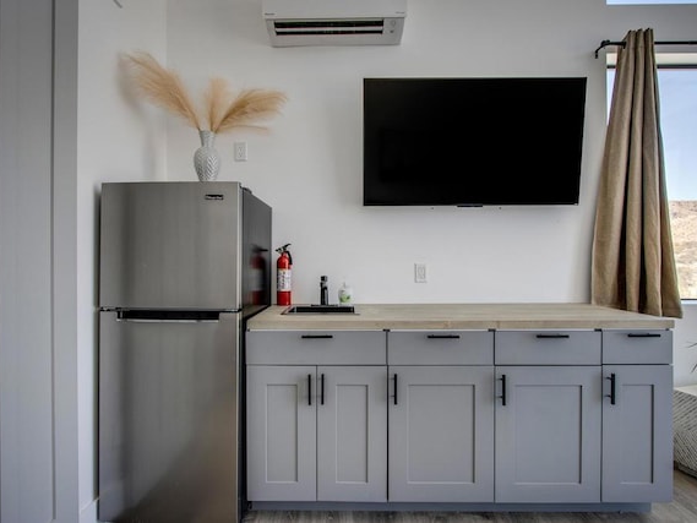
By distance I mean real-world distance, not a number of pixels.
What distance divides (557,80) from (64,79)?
8.19ft

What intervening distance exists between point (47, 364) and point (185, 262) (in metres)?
0.67

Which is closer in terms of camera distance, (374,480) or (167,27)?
(374,480)

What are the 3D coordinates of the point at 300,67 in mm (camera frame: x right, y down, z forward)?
(-301, -1215, 2332)

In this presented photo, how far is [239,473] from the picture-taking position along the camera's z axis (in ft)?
5.36

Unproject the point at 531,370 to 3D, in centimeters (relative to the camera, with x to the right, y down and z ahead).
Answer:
(83, 50, 170)

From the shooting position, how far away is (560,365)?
1.70 m

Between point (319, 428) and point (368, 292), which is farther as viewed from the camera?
point (368, 292)

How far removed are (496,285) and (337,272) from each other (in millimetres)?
998

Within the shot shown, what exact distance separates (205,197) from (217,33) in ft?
4.55

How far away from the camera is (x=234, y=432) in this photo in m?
1.60

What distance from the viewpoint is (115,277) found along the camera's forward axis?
1.60 m

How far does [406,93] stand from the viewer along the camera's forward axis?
216cm

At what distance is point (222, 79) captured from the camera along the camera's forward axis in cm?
230

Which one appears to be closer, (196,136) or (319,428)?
(319,428)

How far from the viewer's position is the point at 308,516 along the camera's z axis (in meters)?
1.75

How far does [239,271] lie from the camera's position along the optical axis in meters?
1.62

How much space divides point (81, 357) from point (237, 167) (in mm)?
1332

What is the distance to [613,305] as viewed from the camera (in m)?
2.22

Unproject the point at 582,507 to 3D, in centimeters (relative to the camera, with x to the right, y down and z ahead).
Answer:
(110, 116, 176)

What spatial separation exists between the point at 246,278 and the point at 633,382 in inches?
71.9
